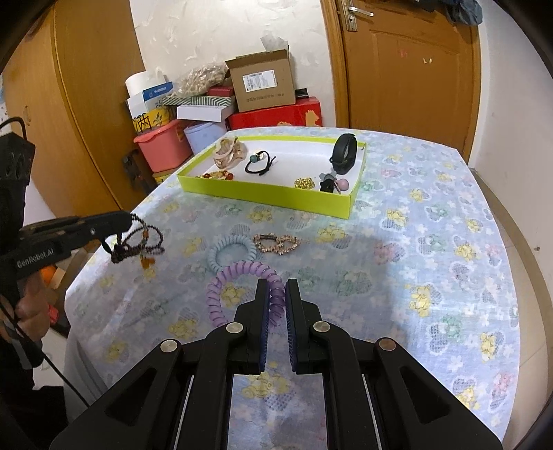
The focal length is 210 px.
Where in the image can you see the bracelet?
(145, 242)

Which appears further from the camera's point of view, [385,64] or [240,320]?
[385,64]

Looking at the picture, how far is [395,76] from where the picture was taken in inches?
26.53

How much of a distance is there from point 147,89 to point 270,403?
42.31 inches

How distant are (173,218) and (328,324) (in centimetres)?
27.5

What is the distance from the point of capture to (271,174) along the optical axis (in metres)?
0.321

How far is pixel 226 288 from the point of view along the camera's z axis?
191 mm

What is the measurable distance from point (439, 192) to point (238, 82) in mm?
818

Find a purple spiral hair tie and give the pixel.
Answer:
(242,268)

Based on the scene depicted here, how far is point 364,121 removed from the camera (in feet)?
2.889

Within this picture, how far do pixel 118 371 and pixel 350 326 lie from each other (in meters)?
0.223

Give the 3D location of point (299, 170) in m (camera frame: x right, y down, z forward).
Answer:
(0.036, -0.095, 0.316)

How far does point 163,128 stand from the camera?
733mm

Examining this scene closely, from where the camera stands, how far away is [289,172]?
1.029 feet

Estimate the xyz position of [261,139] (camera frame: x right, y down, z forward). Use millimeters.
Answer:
(-28, -174, 376)

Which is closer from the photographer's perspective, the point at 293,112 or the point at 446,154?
the point at 446,154

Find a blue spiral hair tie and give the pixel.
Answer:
(228, 251)

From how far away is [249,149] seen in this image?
0.393 meters

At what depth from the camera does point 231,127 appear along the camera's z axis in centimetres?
83.9

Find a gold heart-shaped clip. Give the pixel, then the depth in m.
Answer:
[277, 244], 0.220 m

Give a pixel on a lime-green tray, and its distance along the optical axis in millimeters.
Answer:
(277, 199), 255 millimeters

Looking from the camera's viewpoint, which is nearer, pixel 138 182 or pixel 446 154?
pixel 446 154

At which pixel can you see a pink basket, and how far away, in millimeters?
[162,145], 780 millimeters
